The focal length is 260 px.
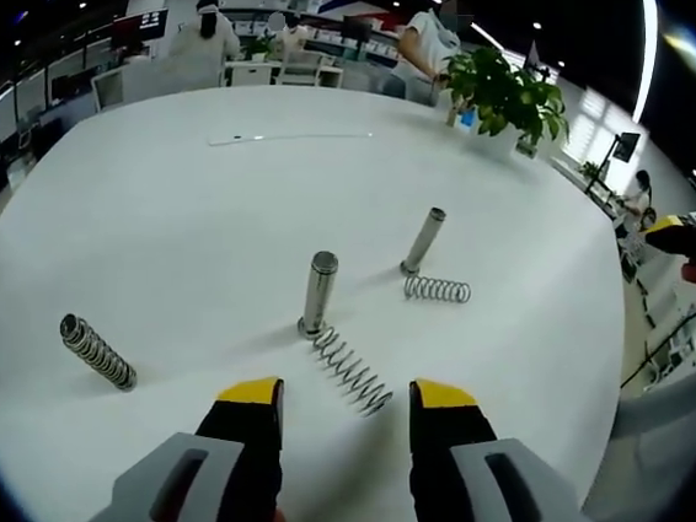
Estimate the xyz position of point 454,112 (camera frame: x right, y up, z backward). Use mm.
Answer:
(351, 495, -709)

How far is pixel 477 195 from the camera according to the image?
36.3cm

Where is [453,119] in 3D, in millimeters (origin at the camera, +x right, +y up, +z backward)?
(355, 481, -738)

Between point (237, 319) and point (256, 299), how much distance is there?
19 millimetres

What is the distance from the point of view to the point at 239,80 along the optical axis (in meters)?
2.010

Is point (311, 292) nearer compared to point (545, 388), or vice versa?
point (311, 292)

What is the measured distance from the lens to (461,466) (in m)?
0.045

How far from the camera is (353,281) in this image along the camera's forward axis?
183 millimetres

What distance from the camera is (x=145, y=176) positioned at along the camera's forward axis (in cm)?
22.7

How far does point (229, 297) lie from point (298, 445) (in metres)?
0.097

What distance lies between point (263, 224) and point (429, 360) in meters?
0.164

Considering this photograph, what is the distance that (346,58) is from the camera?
10.241 ft

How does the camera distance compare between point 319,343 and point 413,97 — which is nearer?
point 319,343

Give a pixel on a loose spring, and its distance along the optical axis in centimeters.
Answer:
(348, 373), 13.2 centimeters

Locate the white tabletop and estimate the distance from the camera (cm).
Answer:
(212, 215), 20.1 cm

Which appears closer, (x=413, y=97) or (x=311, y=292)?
(x=311, y=292)

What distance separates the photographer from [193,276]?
155mm

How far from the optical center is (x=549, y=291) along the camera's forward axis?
23.1 cm

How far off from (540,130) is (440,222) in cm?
66.6
